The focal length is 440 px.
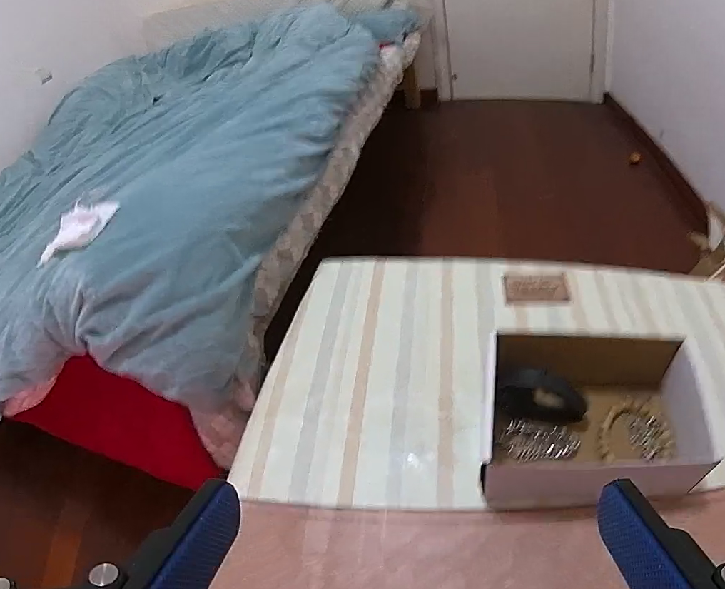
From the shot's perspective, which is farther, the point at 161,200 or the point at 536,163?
the point at 536,163

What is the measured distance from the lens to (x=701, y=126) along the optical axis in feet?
3.569

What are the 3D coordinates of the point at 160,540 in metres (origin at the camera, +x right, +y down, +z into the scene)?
(-0.045, 0.049, 0.075)

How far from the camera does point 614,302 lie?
43.3cm

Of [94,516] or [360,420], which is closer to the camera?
[360,420]

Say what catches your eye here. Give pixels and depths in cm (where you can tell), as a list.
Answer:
- open cardboard box (598, 485)
- blue duvet (142, 225): 45.2 cm
- silver chain (538, 442)
- black band (538, 400)
- wooden bead bracelet (614, 433)

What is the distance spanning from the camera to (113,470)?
0.911 meters

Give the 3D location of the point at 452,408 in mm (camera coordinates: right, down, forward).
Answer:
(80, 103, 380)

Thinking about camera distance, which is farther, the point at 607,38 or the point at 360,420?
the point at 607,38

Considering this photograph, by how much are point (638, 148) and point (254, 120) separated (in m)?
1.734

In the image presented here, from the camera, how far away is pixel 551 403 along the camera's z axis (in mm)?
336

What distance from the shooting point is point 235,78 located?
128.7 cm

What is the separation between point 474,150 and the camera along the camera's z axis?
68.74 inches

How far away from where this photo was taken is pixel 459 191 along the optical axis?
59.51 inches

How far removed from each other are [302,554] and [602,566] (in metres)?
0.238

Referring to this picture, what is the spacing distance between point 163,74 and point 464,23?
148.4 centimetres

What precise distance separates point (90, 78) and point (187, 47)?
0.511 metres

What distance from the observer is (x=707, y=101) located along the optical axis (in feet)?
3.315
